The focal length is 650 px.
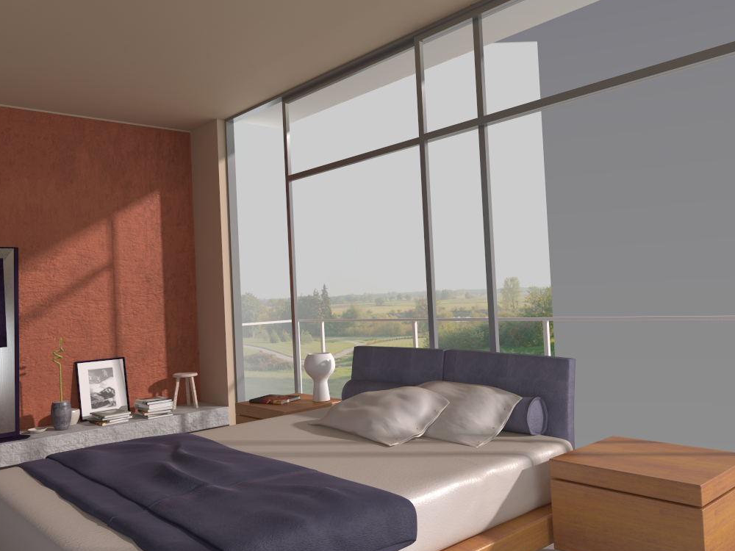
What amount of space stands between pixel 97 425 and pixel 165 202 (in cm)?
232

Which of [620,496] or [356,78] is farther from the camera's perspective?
[356,78]

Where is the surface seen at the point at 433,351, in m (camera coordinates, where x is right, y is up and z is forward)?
(0.40, -0.47, 3.99)

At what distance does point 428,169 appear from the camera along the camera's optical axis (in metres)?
4.59

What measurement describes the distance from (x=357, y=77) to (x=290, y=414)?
9.66ft

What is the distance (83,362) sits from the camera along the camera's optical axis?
240 inches

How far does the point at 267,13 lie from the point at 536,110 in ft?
5.99

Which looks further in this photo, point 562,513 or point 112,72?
point 112,72

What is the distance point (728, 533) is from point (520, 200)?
2206 cm

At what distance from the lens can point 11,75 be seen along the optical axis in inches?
200

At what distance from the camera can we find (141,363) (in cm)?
649

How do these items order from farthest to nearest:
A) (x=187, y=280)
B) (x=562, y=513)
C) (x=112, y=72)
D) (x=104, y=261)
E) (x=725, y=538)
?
1. (x=187, y=280)
2. (x=104, y=261)
3. (x=112, y=72)
4. (x=562, y=513)
5. (x=725, y=538)

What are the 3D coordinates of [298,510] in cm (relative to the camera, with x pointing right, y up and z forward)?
(-23, -78, 218)

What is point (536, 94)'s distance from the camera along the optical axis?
23974 millimetres

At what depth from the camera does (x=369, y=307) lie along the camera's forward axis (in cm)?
2349

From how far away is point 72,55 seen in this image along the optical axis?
4.75 metres

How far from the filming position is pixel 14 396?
5.30 meters

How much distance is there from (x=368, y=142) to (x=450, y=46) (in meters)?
19.0

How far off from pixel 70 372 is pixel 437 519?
468 centimetres

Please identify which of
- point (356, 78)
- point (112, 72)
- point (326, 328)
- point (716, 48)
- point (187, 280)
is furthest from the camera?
point (326, 328)

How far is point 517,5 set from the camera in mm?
4283

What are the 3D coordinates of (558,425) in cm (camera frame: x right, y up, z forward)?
(96, -76, 329)

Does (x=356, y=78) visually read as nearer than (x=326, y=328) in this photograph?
Yes
